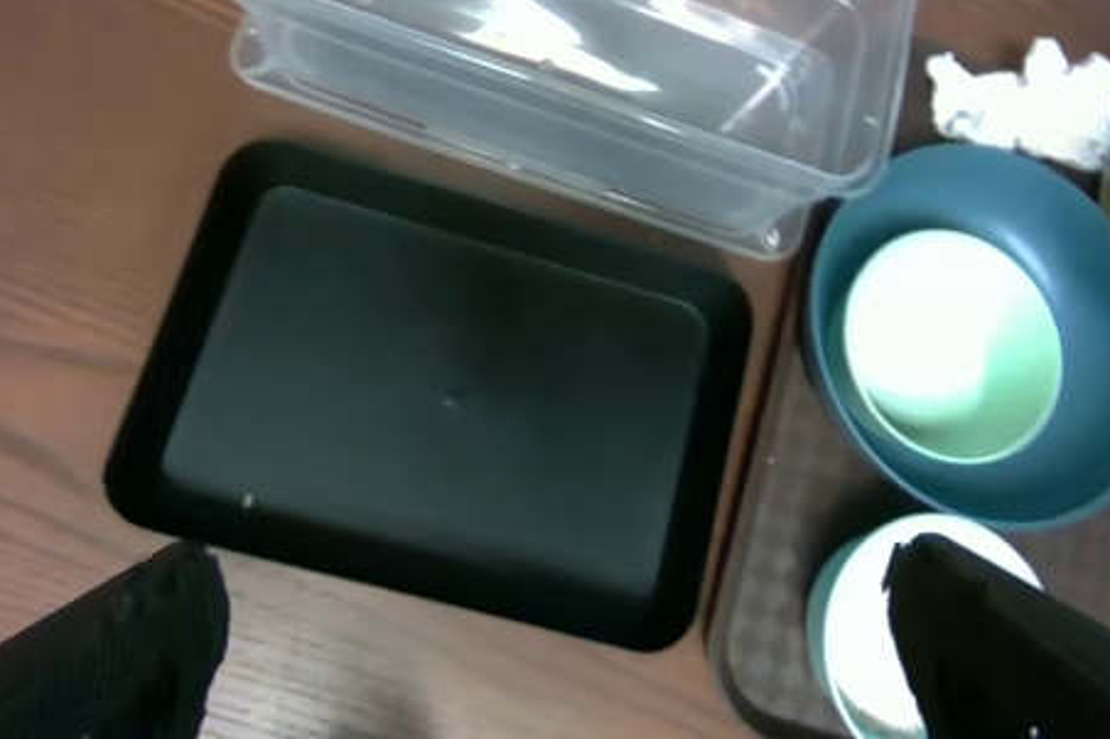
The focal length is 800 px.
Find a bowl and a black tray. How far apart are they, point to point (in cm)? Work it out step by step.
Bowl: pixel (973, 190), depth: about 45.3 cm
Black tray: pixel (433, 411), depth: about 39.8 cm
Difference in the image plane: about 32.2 cm
Depth difference = 45.3 - 39.8 = 5.5 cm
Distance = sqrt(difference in the image plane^2 + depth difference^2) = sqrt(32.2^2 + 5.5^2) = 32.7 cm
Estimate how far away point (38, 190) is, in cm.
39.5
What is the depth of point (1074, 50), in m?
0.518
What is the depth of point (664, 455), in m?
0.411
